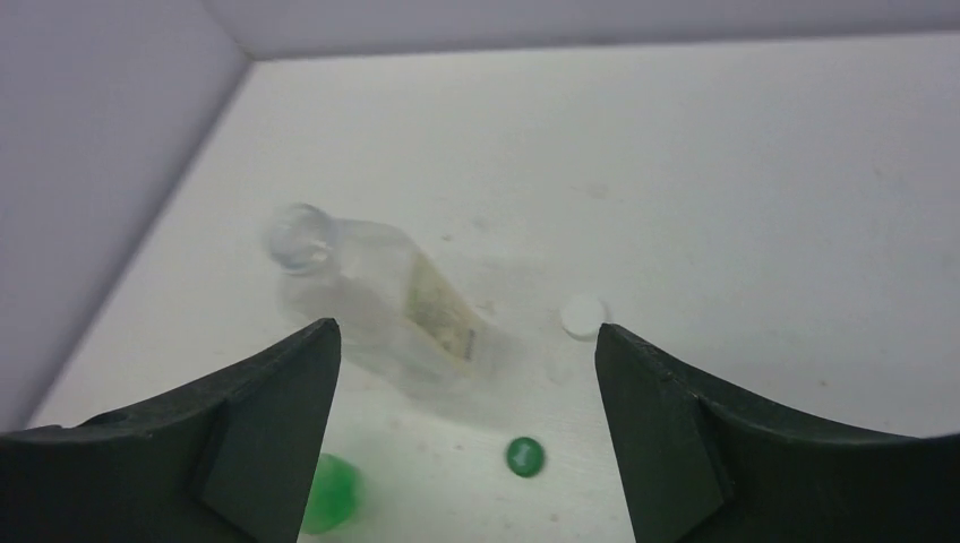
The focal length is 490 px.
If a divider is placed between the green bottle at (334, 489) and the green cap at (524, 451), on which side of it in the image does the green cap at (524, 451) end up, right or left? right
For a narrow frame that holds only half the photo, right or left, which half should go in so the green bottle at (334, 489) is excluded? right
